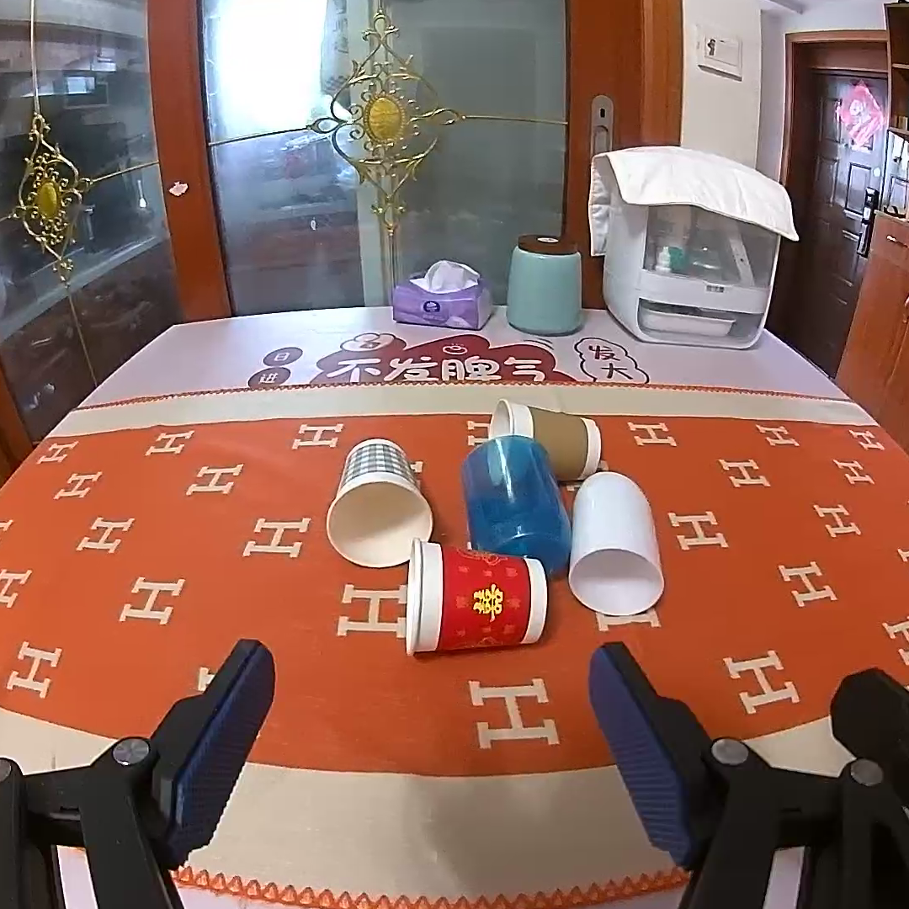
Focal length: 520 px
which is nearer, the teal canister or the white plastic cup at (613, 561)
The white plastic cup
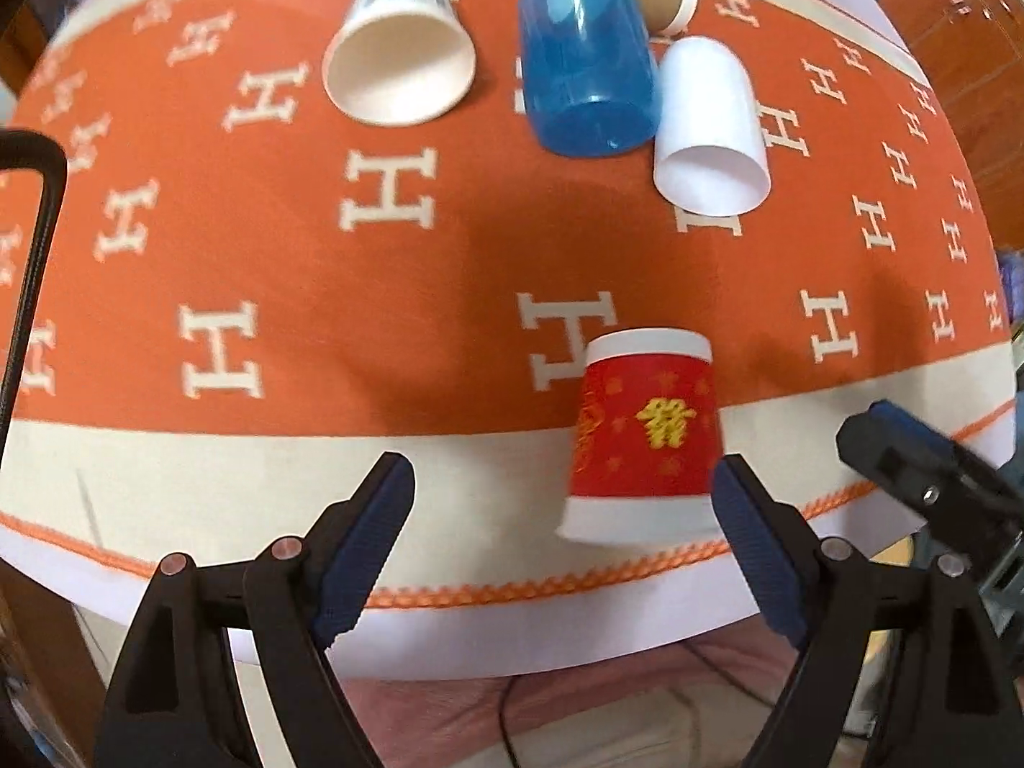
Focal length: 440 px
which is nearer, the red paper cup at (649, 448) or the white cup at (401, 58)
The red paper cup
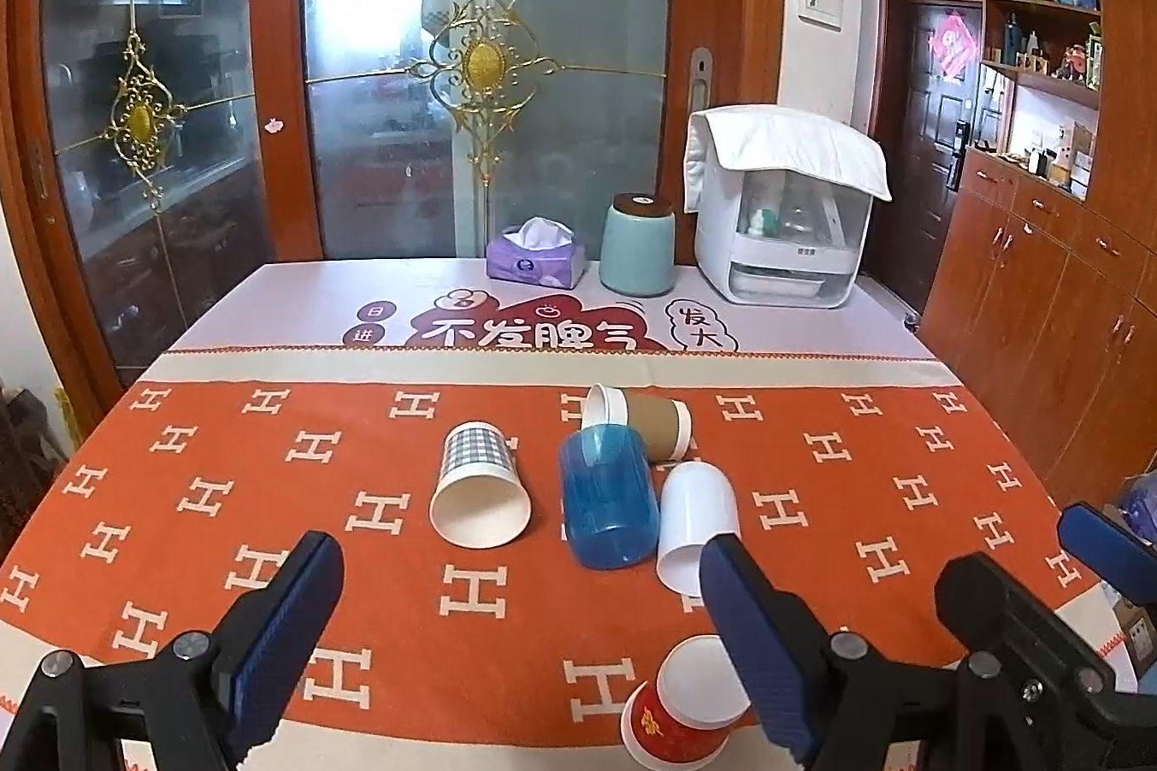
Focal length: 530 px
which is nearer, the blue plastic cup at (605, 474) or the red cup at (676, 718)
The red cup
